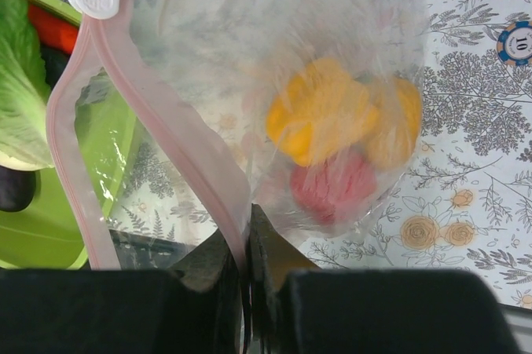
Q: Is the claw hovering to the right of the yellow pepper @ (322, 118)?
A: No
B: Yes
A: A
Q: Would moving the gripper ahead by 0.087 metres carry its fingertips past the yellow pepper @ (322, 118)?
A: No
B: Yes
A: A
